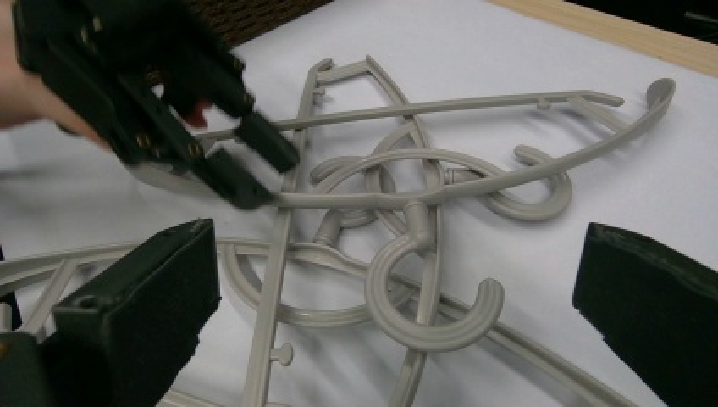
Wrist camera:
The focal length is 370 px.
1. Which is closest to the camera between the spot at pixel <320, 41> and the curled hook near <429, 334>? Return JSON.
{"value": "curled hook near <429, 334>"}
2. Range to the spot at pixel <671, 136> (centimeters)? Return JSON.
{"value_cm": 27.0}
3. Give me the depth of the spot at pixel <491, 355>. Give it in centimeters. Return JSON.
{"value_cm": 19.1}
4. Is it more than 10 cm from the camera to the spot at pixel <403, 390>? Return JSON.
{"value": true}
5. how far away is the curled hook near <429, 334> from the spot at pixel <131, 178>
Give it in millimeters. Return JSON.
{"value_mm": 262}
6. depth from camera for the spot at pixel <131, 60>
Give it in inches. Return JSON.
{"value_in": 7.1}
